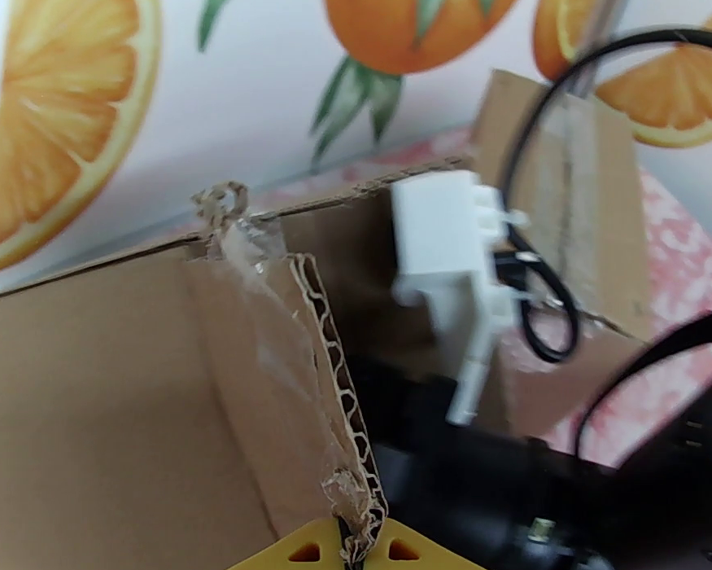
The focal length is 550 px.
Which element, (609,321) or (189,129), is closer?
(609,321)

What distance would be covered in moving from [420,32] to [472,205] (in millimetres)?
406

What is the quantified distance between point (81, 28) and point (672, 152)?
718 mm

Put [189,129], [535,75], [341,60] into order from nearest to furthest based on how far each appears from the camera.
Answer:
[189,129]
[341,60]
[535,75]

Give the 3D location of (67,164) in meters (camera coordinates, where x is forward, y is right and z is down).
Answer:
(0.401, -0.239, -0.099)

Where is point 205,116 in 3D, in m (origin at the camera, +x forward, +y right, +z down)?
(0.452, -0.131, -0.147)

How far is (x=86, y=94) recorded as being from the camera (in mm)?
366

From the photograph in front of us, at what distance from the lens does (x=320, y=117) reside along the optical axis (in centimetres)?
53.3

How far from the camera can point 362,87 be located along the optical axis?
1.746 feet

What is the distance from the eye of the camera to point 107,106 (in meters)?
0.385

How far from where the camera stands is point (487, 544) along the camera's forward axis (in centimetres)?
14.4

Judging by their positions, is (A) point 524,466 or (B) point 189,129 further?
(B) point 189,129

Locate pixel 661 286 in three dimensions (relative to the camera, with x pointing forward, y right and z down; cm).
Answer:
(53.7, 33.7, 0.3)

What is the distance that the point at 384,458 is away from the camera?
141mm

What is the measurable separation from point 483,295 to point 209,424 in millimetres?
94

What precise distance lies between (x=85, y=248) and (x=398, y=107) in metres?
0.362

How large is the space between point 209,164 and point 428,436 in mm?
415

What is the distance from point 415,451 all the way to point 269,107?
413mm

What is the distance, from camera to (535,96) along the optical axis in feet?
1.333

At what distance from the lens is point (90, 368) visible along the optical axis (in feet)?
0.467

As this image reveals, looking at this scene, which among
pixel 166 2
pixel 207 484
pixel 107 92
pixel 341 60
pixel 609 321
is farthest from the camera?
pixel 341 60

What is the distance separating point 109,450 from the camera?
5.59 inches

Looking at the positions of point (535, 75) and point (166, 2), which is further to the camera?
point (535, 75)
